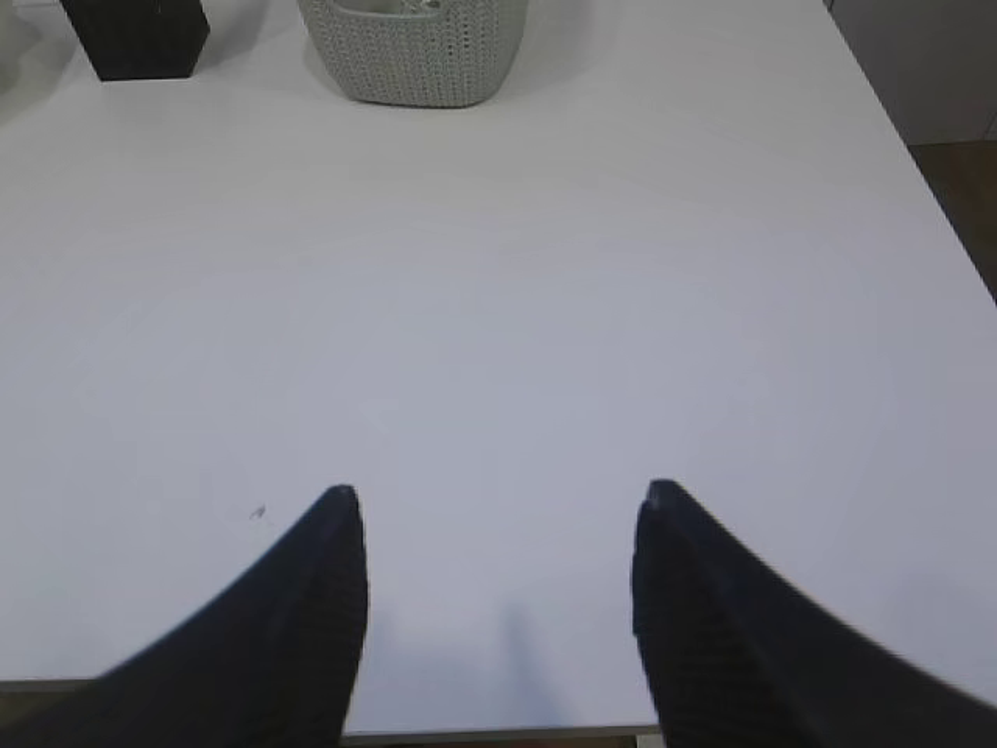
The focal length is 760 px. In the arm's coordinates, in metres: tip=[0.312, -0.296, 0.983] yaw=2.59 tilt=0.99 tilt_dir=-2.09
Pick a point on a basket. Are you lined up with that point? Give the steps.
Basket: pixel (413, 47)
Where the gripper would land if it went straight down: (511, 700)
Offset right in the picture ≈ -0.055 m
Offset up in the picture ≈ 0.391 m
Picture right, in the arm's axes = (cos(yaw), sin(yaw)) = (cos(2.59), sin(2.59)) = (-0.852, 0.524)
Picture up, in the arm's axes = (-sin(yaw), cos(yaw)) = (-0.524, -0.852)
Move = offset right × picture right + offset up × picture up = -0.055 × (-0.852, 0.524) + 0.391 × (-0.524, -0.852) = (-0.158, -0.362) m
Goal = tip + move = (0.312, -0.296) + (-0.158, -0.362) = (0.154, -0.658) m
Length of the move = √((-0.158)² + (-0.362)²) = 0.395 m
Lined up (within 0.02 m)? 0.395 ≥ 0.02, so no
